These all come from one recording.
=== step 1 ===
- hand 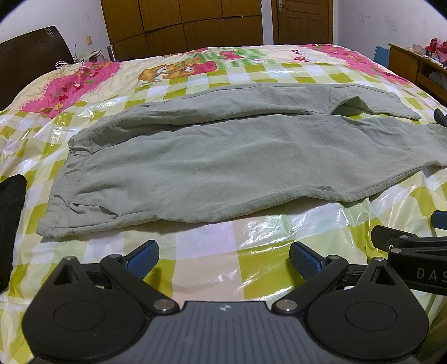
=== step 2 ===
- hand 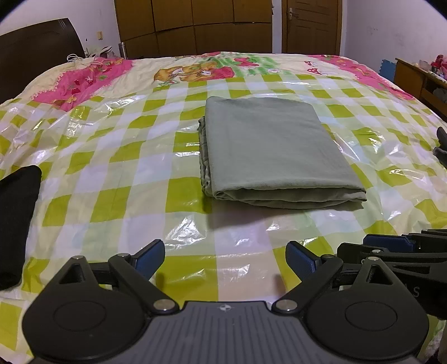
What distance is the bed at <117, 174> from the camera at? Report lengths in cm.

28.4 cm.

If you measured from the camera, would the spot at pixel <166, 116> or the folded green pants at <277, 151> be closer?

The folded green pants at <277, 151>.

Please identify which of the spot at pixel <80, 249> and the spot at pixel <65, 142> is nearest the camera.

The spot at pixel <80, 249>.

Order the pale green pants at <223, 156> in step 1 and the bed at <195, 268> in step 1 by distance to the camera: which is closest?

The bed.

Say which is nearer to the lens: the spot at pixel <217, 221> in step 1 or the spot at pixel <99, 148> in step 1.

The spot at pixel <217, 221> in step 1.

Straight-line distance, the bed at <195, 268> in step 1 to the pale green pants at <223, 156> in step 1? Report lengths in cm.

14.0 cm.

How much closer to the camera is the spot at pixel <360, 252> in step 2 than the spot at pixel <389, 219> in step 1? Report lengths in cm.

3.8 cm.

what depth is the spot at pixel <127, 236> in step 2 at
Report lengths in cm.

21.4 cm.

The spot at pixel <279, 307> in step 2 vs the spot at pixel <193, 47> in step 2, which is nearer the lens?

The spot at pixel <279, 307> in step 2.

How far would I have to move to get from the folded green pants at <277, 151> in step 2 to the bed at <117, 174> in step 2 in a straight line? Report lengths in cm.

23.1 cm.

